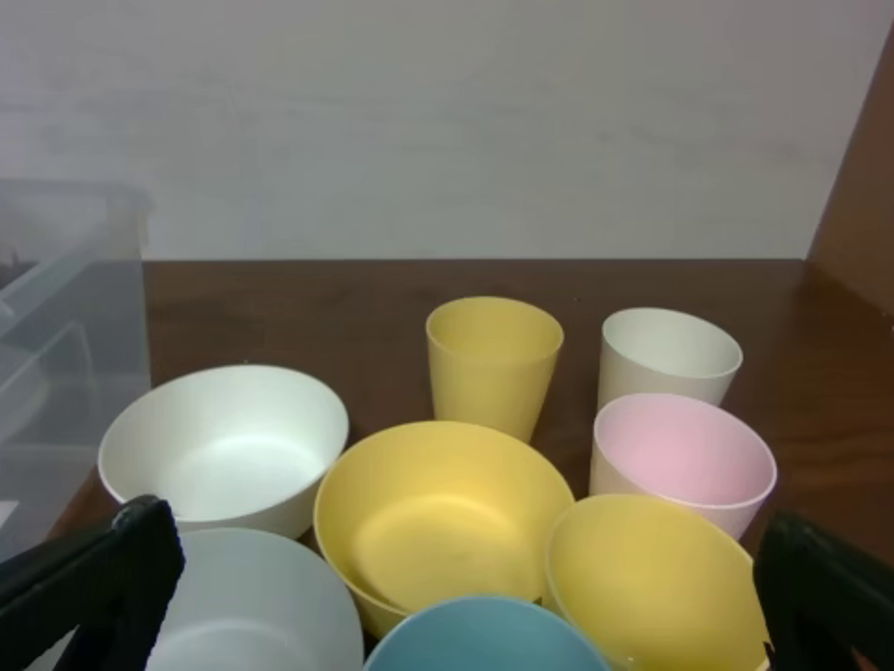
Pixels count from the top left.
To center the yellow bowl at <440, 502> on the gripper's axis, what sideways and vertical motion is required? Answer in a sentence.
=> Aligning the claw with the yellow bowl at <440, 502> in gripper coordinates takes 1.1 cm to the left and 15.2 cm down.
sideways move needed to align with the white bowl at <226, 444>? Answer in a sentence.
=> Laterally, the white bowl at <226, 444> lies away from the gripper tips by 13.9 cm to the left.
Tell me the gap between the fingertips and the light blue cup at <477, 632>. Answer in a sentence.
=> From the end effector fingertips to the light blue cup at <477, 632> it is 11.7 cm.
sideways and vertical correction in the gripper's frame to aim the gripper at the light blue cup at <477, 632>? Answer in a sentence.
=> Aligning the claw with the light blue cup at <477, 632> in gripper coordinates takes 0.6 cm to the right and 9.7 cm down.
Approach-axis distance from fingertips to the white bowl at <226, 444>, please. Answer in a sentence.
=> Measured along the approach axis, the fingertips are short of the white bowl at <226, 444> by 22.4 cm.
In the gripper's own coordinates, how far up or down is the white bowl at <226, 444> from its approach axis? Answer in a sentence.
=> The gripper's vertical error to the white bowl at <226, 444>, expressed in its own frame, is 13.7 cm down.
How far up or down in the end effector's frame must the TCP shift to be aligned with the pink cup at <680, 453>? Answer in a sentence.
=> For the arm to point straight at the pink cup at <680, 453>, its up/down shift in the gripper's own frame is 11.2 cm down.
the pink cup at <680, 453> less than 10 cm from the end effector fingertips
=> no
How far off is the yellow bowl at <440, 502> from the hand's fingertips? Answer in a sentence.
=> The distance separating the yellow bowl at <440, 502> from the fingertips is 24.6 cm.
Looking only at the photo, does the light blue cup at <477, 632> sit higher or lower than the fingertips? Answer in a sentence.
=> In the photo, the light blue cup at <477, 632> appears lower than the fingertips.
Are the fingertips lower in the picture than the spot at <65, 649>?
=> No.
